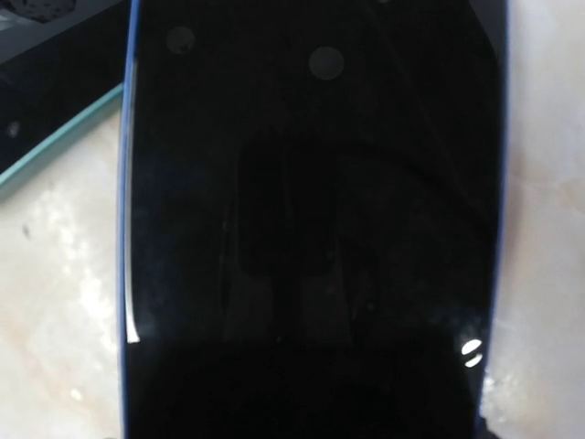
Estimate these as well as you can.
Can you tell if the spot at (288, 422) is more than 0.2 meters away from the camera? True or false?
false
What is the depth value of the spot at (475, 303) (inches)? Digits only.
3
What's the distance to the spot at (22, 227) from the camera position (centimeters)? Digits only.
10
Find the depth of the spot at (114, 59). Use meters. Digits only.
0.09
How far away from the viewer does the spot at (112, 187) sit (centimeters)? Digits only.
10
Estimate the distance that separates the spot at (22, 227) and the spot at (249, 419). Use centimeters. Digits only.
6
